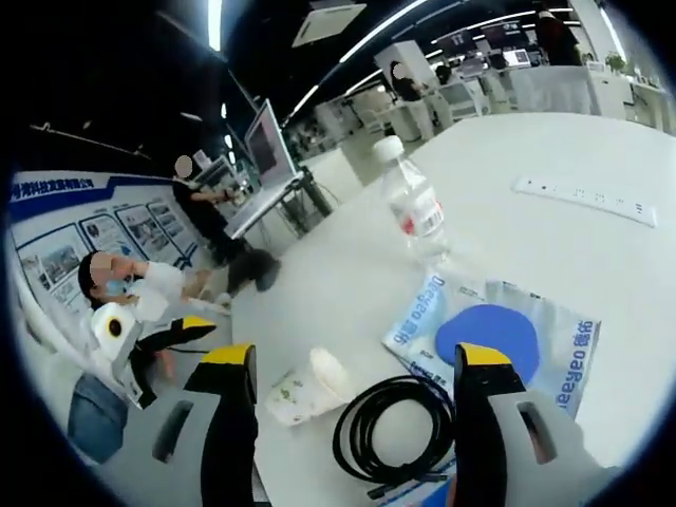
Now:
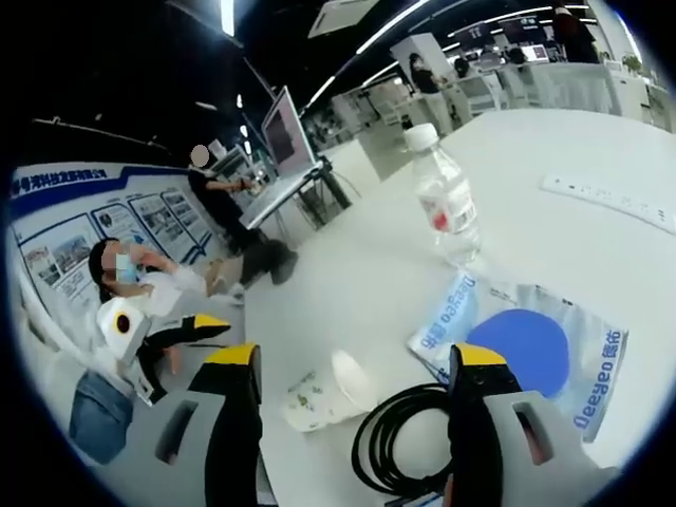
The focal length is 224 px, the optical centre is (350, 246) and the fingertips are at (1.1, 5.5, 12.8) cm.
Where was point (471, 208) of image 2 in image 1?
[438, 213]
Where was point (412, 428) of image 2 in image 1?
[389, 418]
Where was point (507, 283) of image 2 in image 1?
[476, 281]
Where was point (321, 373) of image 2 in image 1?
[300, 368]
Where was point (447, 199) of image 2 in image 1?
[413, 205]
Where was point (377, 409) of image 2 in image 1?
[355, 401]
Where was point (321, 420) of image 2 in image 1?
[304, 413]
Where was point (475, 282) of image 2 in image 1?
[445, 281]
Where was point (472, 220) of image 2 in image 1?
[439, 224]
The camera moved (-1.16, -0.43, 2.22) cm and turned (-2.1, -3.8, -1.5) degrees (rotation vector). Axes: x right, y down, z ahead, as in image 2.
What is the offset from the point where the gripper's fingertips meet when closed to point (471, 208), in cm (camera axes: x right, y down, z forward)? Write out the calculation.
Same point in image 1: (438, 213)
Lens distortion: too large to triangulate
Depth by eye ~ 21.5 cm
Right of the camera ~ 13.1 cm
Down from the camera ~ -4.1 cm
From the fingertips = (right, down, depth) - fingertips = (13.1, -4.1, 21.5) - (1.1, 5.5, 12.8) = (12.0, -9.6, 8.7) cm
Between the fingers? no
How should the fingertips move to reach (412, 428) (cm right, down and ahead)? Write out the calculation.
Same point in image 1: (389, 418)
Lens distortion: too large to triangulate
Depth by eye ~ 14.6 cm
Right of the camera ~ 5.5 cm
Down from the camera ~ 16.4 cm
From the fingertips = (right, down, depth) - fingertips = (5.5, 16.4, 14.6) - (1.1, 5.5, 12.8) = (4.4, 10.9, 1.8) cm
Between the fingers? no
